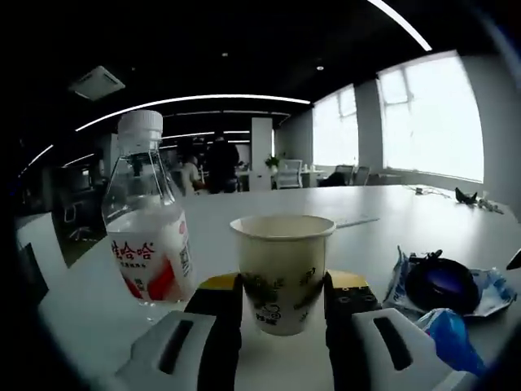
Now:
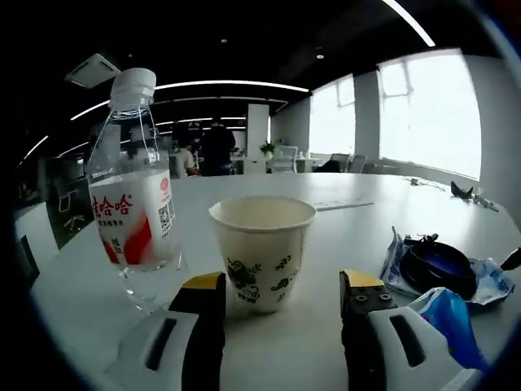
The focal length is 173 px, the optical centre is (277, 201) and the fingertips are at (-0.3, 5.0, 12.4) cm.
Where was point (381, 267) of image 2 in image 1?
[387, 288]
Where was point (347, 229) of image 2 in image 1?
[354, 248]
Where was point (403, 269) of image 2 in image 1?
[408, 287]
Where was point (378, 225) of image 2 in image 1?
[385, 241]
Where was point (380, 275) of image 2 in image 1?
[386, 296]
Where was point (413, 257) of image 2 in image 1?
[418, 275]
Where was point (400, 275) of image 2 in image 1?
[405, 294]
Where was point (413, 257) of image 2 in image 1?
[417, 276]
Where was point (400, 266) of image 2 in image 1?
[405, 285]
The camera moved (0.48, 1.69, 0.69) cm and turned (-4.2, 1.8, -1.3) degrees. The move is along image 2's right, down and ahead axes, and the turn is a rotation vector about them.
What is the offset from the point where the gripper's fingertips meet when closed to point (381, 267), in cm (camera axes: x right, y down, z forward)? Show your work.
Same point in image 1: (387, 288)
Lens distortion: too large to triangulate
Depth by eye ~ 16.5 cm
Right of the camera ~ 12.2 cm
Down from the camera ~ 7.8 cm
From the fingertips = (right, down, depth) - fingertips = (12.2, 7.8, 16.5) - (-0.3, 5.0, 12.4) = (12.5, 2.8, 4.1) cm
Would closing now pinch that exact spot? no
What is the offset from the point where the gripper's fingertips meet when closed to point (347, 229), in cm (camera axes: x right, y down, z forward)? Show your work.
Same point in image 1: (354, 248)
Lens distortion: small
With the camera's turn undone = (354, 248) rotated by (4.2, -1.8, 1.3) degrees = (345, 236)
Shift in y = 236 - 229 = 7 px, too small to triangulate
Depth by eye ~ 26.9 cm
Right of the camera ~ 11.6 cm
Down from the camera ~ 4.7 cm
From the fingertips = (right, down, depth) - fingertips = (11.6, 4.7, 26.9) - (-0.3, 5.0, 12.4) = (11.9, -0.3, 14.5) cm
Would closing now pinch that exact spot? no
